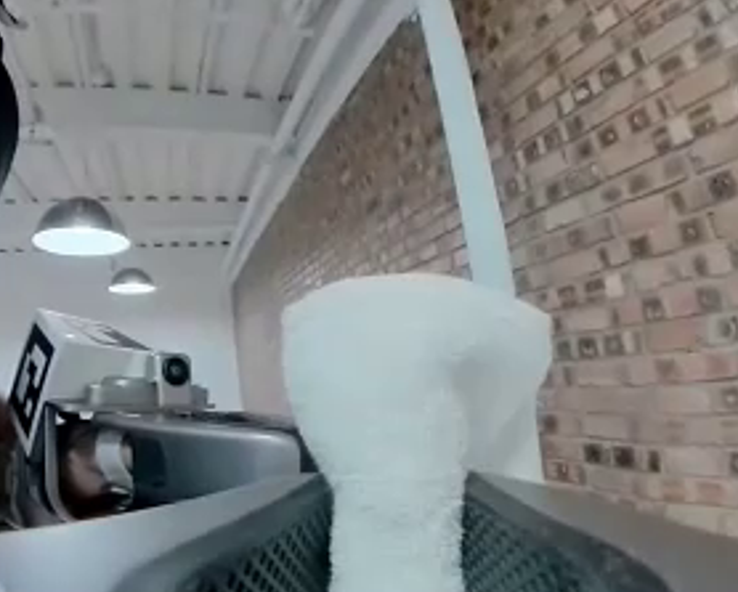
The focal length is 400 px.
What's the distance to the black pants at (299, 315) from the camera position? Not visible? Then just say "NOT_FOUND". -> NOT_FOUND
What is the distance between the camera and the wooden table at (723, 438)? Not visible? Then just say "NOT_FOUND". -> NOT_FOUND
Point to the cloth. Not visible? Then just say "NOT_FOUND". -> (388, 489)
